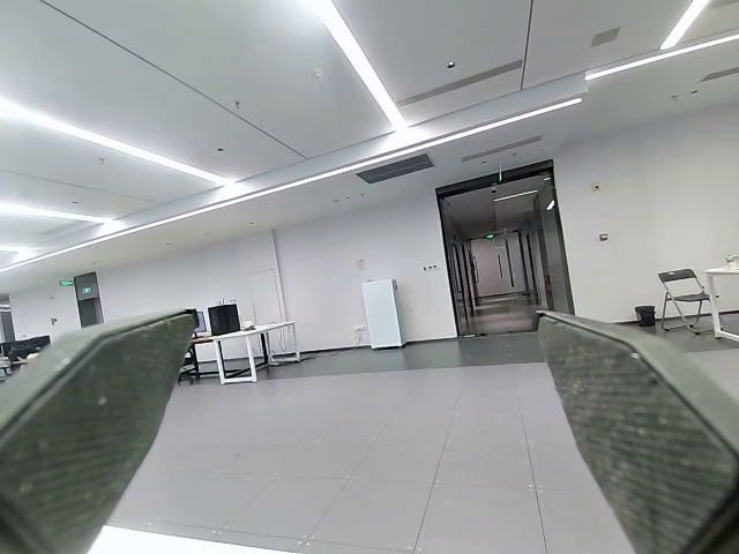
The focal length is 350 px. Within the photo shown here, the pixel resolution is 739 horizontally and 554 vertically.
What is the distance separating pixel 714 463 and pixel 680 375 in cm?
1.3

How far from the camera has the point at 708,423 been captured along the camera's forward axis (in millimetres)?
48

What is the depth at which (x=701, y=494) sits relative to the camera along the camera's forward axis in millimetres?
48

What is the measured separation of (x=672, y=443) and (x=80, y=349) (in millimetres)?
95

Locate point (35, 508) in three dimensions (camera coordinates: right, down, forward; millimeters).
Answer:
(-47, 30, 48)

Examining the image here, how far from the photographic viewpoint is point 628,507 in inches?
2.42

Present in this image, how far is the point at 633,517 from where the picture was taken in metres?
0.060

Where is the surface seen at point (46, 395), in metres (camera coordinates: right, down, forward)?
(-0.047, 0.014, 0.051)

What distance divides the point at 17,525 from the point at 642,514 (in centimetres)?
9.5

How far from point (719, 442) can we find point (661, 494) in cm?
1.5

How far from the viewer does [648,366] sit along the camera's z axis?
5.8 cm

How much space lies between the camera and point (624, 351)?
0.062m

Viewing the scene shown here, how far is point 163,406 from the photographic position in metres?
0.082

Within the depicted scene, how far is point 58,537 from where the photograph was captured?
0.170ft

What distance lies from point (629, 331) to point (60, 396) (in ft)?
0.318

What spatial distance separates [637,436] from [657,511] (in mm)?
11

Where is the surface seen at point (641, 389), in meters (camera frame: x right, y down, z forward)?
(0.046, 0.015, 0.059)

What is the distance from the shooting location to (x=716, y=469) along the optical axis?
4.6cm
